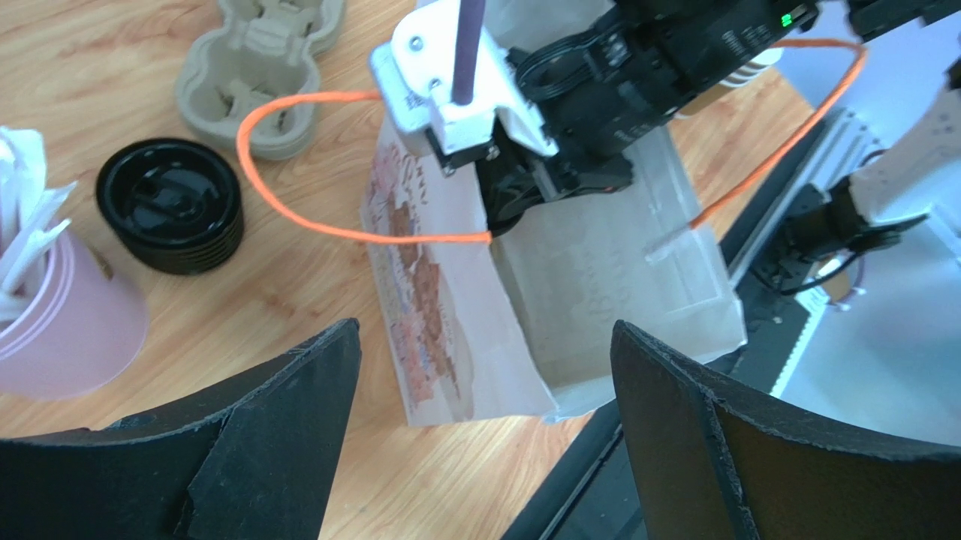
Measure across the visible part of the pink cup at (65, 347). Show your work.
True size ≈ 10.2 cm
Edge pixels: (35, 398), (112, 270)
Apparent size = √((112 − 35)² + (398 − 270)²) = 149 px
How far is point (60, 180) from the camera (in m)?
0.395
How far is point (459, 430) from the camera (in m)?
0.444
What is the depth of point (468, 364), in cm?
26.2
